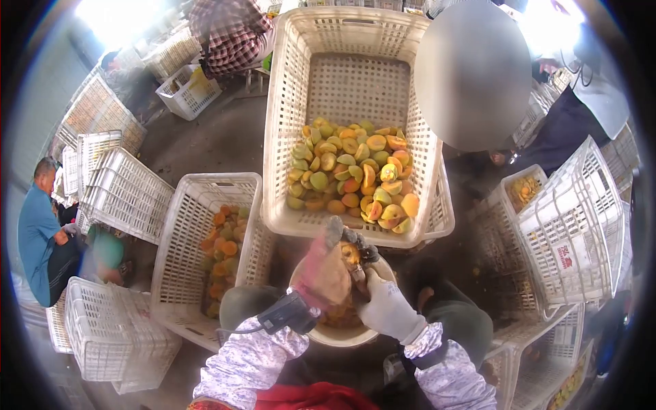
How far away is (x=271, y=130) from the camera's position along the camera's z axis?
39.7 centimetres

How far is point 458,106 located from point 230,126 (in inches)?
51.67

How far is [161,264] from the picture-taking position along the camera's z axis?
51.5 centimetres

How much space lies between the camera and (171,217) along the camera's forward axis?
22.39 inches

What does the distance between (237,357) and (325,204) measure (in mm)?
433

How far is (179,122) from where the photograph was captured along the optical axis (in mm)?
1142

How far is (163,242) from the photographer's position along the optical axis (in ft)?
1.75

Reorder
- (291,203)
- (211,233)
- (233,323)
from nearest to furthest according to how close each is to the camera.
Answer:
(233,323) → (291,203) → (211,233)

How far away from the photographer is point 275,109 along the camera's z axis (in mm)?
384

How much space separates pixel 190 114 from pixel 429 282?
1.61 meters

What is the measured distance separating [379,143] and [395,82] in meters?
0.24

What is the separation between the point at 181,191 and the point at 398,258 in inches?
32.30

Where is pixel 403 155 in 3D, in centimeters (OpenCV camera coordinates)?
(19.4, -15.5, 49.4)

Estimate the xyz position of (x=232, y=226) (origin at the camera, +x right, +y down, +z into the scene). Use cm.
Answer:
(-37.3, 3.9, 77.4)

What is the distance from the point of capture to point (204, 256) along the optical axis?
741 millimetres

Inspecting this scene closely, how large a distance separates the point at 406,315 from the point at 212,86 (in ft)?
5.25

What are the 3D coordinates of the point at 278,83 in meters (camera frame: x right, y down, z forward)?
(-0.100, -0.273, 0.362)

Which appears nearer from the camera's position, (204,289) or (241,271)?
(241,271)

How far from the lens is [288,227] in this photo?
0.47 m

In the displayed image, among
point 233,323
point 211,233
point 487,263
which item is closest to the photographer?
point 233,323

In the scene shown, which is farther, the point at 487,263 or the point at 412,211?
the point at 487,263

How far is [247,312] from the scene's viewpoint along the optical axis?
1.005 ft

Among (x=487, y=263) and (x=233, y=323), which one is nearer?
(x=233, y=323)
